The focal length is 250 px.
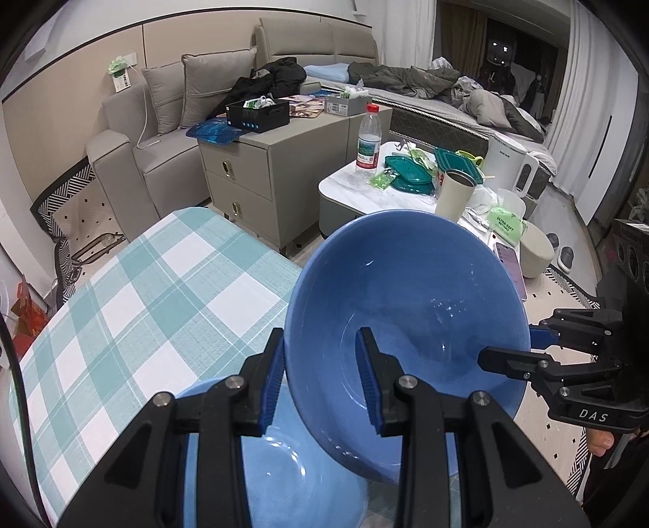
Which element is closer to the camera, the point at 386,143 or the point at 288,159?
the point at 288,159

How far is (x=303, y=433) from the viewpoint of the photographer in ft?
0.706

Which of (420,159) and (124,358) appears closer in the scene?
(124,358)

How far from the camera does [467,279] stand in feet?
0.551

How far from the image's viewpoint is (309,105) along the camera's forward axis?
792mm

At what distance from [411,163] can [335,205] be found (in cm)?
36.6

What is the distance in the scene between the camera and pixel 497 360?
0.413 feet

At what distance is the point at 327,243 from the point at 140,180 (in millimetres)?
1046

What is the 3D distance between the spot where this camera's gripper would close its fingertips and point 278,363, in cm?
3.5

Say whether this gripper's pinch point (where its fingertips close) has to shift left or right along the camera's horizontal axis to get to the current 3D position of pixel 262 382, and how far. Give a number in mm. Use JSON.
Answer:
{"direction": "left", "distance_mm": 22}

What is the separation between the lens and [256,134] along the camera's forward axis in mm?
596

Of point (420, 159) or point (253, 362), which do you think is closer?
point (253, 362)

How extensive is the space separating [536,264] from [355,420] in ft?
3.840

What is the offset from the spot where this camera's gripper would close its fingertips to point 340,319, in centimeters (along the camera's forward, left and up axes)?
(3.5, -1.2, 0.2)

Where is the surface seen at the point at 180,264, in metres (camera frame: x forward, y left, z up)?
(0.355, 0.229, 0.010)

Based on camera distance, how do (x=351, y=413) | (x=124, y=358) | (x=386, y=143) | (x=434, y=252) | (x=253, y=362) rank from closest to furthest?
(x=253, y=362)
(x=351, y=413)
(x=434, y=252)
(x=124, y=358)
(x=386, y=143)

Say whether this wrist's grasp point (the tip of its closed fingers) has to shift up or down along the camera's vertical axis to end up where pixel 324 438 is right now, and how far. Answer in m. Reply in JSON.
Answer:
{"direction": "down", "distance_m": 0.042}

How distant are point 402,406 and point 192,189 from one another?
3.960 feet

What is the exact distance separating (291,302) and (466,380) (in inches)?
5.75

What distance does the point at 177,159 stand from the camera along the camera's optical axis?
857mm

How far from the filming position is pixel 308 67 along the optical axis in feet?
4.895

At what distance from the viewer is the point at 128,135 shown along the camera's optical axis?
952 mm

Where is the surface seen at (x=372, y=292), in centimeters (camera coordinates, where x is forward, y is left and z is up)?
(18.1, -3.7, -1.6)

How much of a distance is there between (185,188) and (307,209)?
0.618 m

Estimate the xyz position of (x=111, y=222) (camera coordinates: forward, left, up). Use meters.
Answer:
(1.090, 1.285, 0.290)

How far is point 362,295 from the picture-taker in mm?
178

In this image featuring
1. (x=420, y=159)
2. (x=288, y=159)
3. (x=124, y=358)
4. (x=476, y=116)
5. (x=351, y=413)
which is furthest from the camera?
(x=476, y=116)
